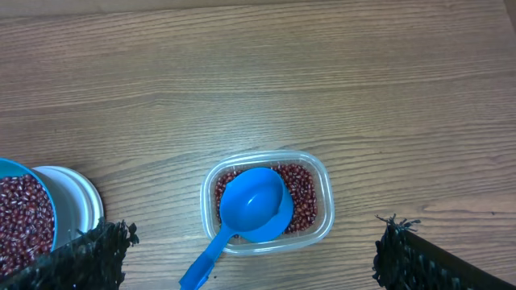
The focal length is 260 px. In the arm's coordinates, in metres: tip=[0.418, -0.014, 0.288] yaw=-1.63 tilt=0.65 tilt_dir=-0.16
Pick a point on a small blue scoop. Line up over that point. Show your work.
Small blue scoop: at (256, 204)
Spot straight below the gripper: (242, 213)
Offset right in the image ≈ 0.015 m
Offset up in the image ≈ 0.011 m
Image right, in the arm's axes = (cos(yaw), sin(yaw)) = (cos(-1.63), sin(-1.63)) = (-0.059, -0.998)
Image up, in the arm's axes = (-sin(yaw), cos(yaw)) = (0.998, -0.059)
Move = offset right × image right + offset up × image up = 0.015 × (-0.059, -0.998) + 0.011 × (0.998, -0.059) = (0.010, -0.016) m
Goal = tip + move = (0.418, -0.014) + (0.010, -0.016) = (0.428, -0.030) m
Length of the move = √(0.010² + (-0.016)²) = 0.019 m
Lined up to begin with (within 0.02 m)? 0.019 < 0.02, so yes
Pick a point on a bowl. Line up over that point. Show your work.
Bowl: at (289, 242)
Spot straight below the gripper: (242, 213)
Offset right in the image ≈ 0.057 m
Offset up in the image ≈ -0.034 m
Image right, in the arm's axes = (cos(yaw), sin(yaw)) = (cos(-1.63), sin(-1.63)) = (-0.059, -0.998)
Image up, in the arm's axes = (-sin(yaw), cos(yaw)) = (0.998, -0.059)
Move = offset right × image right + offset up × image up = 0.057 × (-0.059, -0.998) + (-0.034) × (0.998, -0.059) = (-0.037, -0.055) m
Goal = tip + move = (0.418, -0.014) + (-0.037, -0.055) = (0.381, -0.069) m
Length of the move = √((-0.037)² + (-0.055)²) = 0.066 m
Lined up to begin with (within 0.02 m)? 0.066 ≥ 0.02, so no
